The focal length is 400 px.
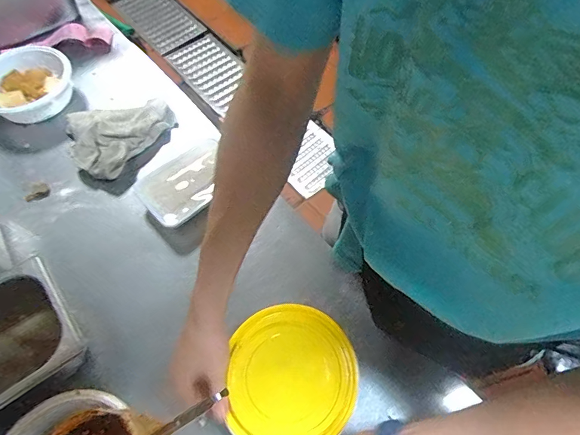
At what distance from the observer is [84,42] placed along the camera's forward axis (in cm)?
88.0

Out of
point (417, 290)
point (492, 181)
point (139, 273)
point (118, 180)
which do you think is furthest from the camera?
point (118, 180)

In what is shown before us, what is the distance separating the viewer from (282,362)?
0.49m

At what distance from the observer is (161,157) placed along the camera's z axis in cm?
76.4

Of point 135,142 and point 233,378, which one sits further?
point 135,142

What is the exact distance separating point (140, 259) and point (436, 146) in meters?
0.51

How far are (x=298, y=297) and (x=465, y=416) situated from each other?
306 mm

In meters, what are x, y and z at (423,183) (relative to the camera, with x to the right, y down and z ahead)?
(0.104, -0.026, 0.307)

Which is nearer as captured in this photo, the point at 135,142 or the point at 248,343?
the point at 248,343

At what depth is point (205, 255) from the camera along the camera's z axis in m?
0.42

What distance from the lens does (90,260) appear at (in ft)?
2.09

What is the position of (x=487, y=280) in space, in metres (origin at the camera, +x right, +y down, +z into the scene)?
(0.155, 0.049, 0.306)

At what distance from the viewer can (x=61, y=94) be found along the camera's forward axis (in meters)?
0.77

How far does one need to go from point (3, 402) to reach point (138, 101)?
1.896 ft

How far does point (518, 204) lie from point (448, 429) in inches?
8.29

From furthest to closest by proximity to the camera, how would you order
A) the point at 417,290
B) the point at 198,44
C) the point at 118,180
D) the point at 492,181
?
the point at 198,44
the point at 118,180
the point at 417,290
the point at 492,181

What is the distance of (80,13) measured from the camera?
927 millimetres

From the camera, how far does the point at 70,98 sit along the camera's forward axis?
0.79 m

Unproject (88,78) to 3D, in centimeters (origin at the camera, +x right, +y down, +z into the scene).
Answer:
(-39.5, -27.4, 82.0)

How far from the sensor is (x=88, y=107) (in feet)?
2.64

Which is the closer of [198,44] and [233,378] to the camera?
[233,378]

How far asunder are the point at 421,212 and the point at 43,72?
0.81 metres

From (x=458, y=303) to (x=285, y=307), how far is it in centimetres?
23.7
